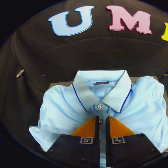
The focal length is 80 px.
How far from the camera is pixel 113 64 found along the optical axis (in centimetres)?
63.2

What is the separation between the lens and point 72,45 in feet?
1.686

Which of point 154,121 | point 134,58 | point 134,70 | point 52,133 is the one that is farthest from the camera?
point 134,70

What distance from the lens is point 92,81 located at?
0.210 meters

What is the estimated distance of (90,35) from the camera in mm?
441

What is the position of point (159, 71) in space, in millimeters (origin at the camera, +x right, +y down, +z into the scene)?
(921, -198, 596)

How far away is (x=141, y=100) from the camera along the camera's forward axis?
0.405 feet

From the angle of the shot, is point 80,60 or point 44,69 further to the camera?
point 44,69

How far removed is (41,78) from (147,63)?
1181 mm

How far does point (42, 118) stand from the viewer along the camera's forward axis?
160mm

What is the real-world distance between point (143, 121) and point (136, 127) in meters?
0.020

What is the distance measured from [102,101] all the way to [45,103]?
154mm

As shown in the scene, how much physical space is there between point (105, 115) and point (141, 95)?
0.093m

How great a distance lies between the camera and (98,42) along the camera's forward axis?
1.587ft

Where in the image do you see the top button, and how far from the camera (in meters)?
(99, 106), 0.145 meters

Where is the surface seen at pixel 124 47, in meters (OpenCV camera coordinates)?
(0.300, -0.341, 0.485)

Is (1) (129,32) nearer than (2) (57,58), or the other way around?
(1) (129,32)

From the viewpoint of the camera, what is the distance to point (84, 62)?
2.111 feet
